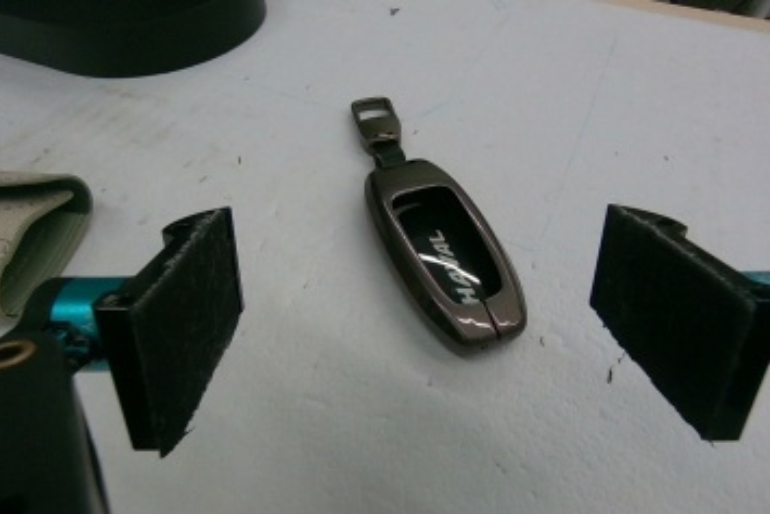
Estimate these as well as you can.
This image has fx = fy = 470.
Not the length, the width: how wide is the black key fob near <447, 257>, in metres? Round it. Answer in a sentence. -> To fit around the black key fob near <447, 257>, the fingers should spread 0.04 m.
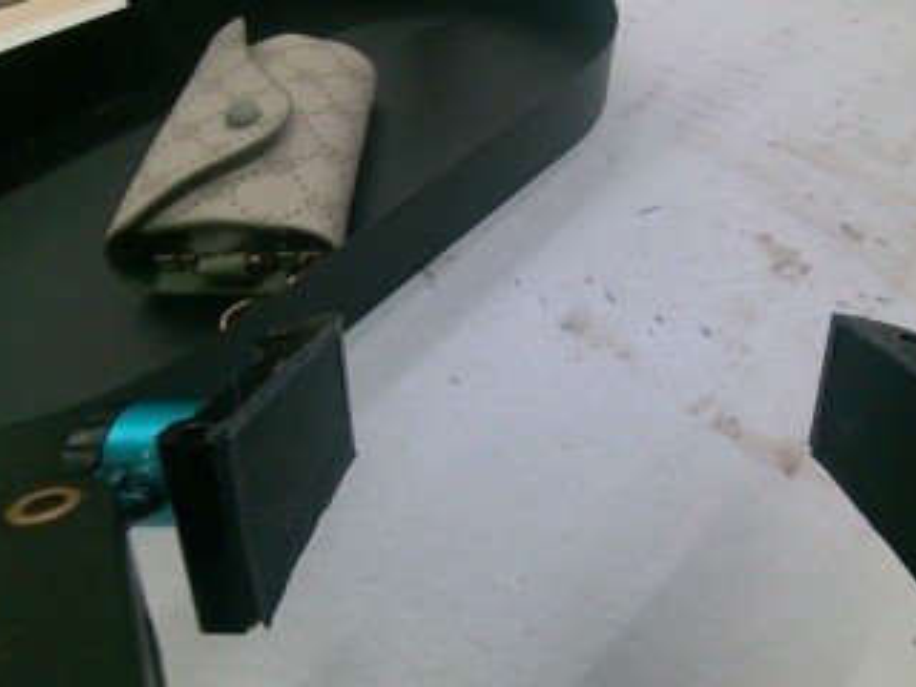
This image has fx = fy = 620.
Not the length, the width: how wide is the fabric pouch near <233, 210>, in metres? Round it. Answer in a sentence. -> To fit around the fabric pouch near <233, 210>, the fingers should spread 0.06 m.
